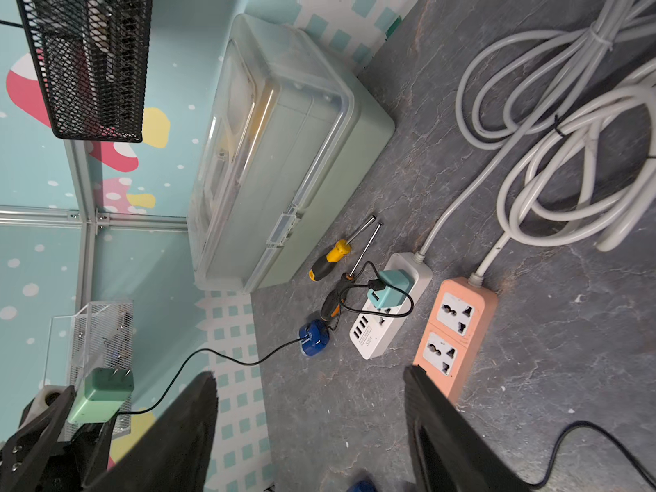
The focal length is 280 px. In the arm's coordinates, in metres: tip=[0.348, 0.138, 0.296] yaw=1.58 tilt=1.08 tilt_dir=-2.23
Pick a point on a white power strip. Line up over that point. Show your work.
White power strip: pixel (372, 332)
Going straight down, the gripper lands at: (565, 320)
Offset right in the image ≈ -0.210 m
Offset up in the image ≈ -0.040 m
Image right, in the arm's axes = (cos(yaw), sin(yaw)) = (cos(1.58), sin(1.58)) = (-0.009, 1.000)
Image up, in the arm's axes = (-sin(yaw), cos(yaw)) = (-1.000, -0.009)
Move = offset right · image right + offset up · image up = -0.210 · (-0.009, 1.000) + (-0.040) · (-1.000, -0.009) = (0.042, -0.210) m
Target = tip + move = (0.348, 0.138) + (0.042, -0.210) = (0.390, -0.072) m
Distance to move = √(0.042² + (-0.210)²) = 0.214 m
Lined up to begin with (within 0.02 m)? 0.214 ≥ 0.02, so no
